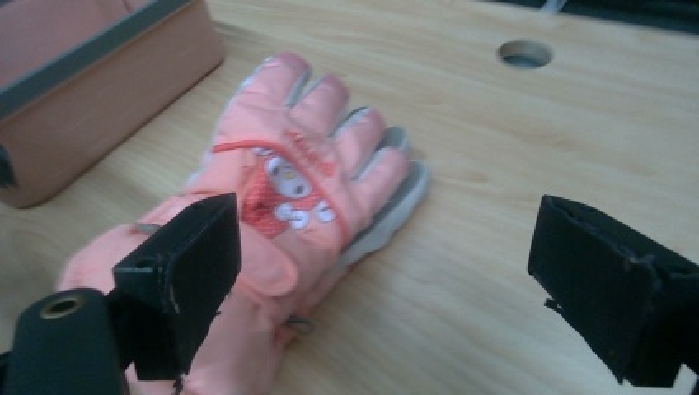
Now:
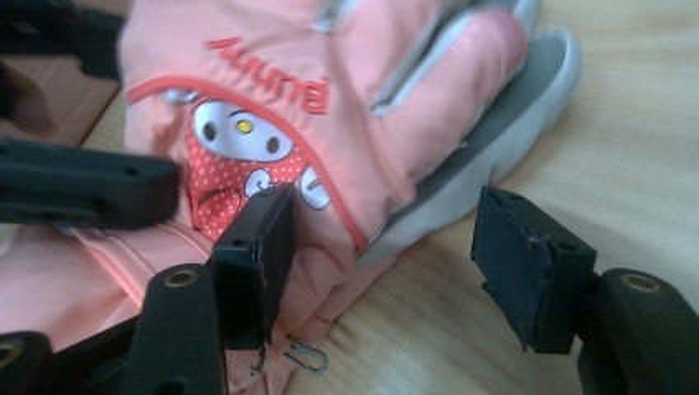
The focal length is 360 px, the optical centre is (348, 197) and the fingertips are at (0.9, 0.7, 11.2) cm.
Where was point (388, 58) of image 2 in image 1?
[357, 158]
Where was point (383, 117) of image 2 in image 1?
[357, 183]
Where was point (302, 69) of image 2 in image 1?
[323, 155]
